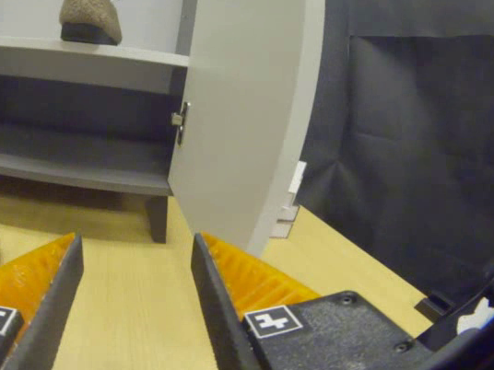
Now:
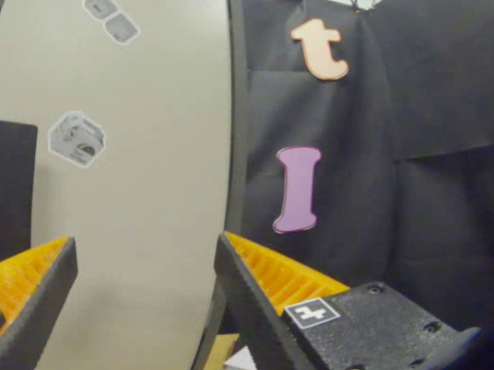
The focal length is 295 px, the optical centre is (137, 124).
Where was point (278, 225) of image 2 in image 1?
hidden
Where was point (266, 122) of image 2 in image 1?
out of view
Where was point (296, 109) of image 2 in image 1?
out of view
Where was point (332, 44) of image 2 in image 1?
out of view
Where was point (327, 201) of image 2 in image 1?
hidden
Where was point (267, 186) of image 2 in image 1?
hidden
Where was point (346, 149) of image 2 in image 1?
hidden
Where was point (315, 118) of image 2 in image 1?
out of view
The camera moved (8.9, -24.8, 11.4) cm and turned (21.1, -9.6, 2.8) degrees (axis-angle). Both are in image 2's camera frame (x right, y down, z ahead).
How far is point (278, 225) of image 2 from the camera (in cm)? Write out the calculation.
Same point in image 1: hidden, so can't triangulate
Estimated depth ≈ 74.5 cm
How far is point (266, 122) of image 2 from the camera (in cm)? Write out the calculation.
Same point in image 1: out of view, so can't triangulate
Estimated depth ≈ 81.7 cm
